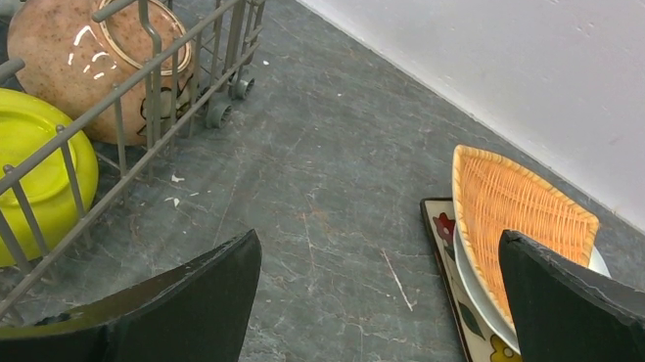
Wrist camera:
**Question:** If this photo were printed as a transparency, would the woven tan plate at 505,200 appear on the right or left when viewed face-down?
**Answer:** left

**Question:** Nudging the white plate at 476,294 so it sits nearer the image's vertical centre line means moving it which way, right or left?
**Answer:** left

